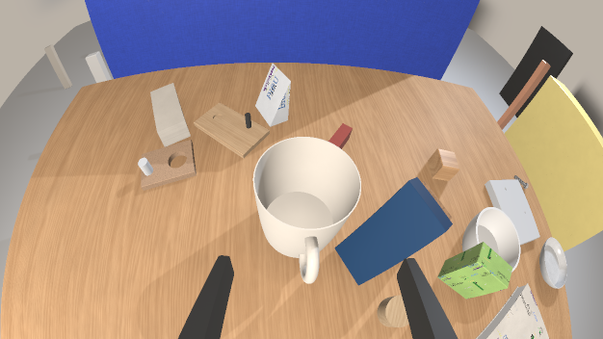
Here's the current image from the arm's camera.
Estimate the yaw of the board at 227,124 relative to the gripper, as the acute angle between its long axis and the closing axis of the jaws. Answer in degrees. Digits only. 32
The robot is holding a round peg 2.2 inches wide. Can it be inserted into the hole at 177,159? No
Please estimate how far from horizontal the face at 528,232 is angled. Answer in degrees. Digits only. 0
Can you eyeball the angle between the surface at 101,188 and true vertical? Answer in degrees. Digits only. 90
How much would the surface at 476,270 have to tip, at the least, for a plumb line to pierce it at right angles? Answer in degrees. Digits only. 90
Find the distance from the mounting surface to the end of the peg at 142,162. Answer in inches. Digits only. 0.8
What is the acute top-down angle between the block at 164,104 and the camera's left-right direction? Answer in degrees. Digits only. 59
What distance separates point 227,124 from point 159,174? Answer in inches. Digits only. 4.9
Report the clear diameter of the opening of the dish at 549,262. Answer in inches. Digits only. 3.9
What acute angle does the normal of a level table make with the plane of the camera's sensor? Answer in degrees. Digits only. 56
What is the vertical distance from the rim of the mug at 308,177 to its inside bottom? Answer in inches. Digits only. 3.8
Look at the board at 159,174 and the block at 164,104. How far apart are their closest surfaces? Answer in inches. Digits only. 0.3
